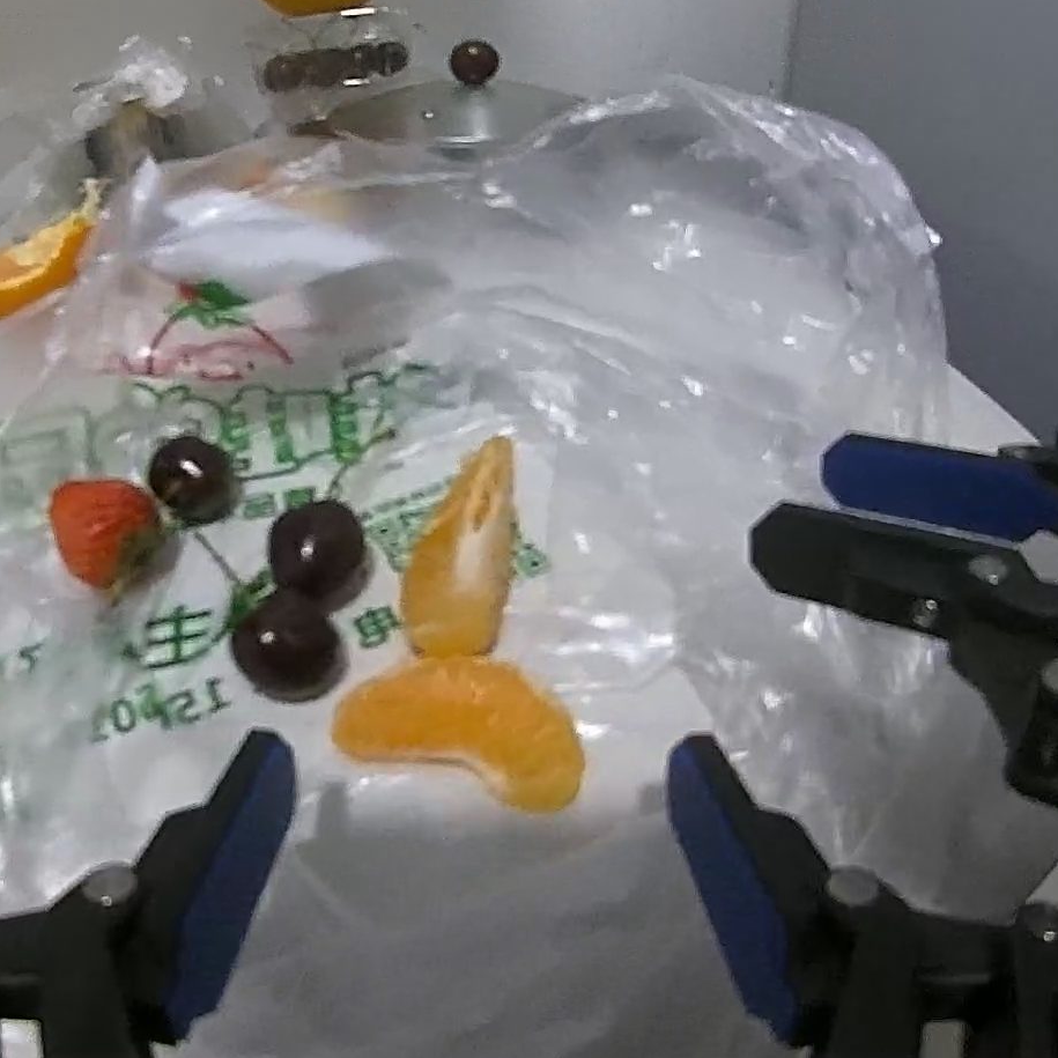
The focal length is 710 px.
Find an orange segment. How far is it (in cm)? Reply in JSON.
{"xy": [482, 717], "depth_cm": 15.5}
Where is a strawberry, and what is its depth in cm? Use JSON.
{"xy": [104, 524], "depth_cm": 17.7}
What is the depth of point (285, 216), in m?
0.191
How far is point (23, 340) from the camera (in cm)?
18.3
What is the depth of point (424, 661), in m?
0.162
